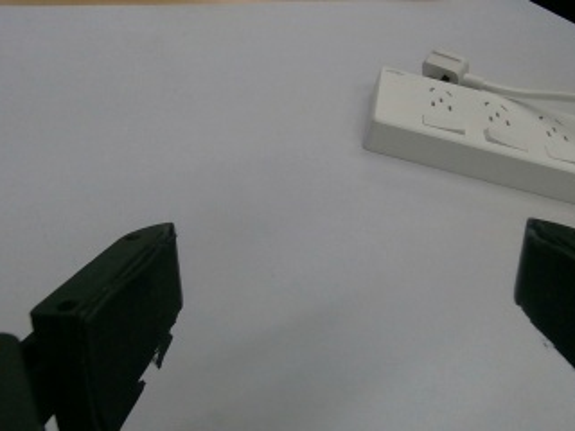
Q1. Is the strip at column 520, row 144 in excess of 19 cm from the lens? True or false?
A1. true

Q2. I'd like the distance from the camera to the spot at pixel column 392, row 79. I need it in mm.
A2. 299 mm

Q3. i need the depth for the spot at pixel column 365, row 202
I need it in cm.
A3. 23.5 cm

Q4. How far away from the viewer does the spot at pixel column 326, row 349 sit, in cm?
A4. 16.7 cm

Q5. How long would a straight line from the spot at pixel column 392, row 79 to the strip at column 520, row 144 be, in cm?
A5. 10.5 cm

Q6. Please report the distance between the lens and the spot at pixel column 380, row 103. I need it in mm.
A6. 272 mm

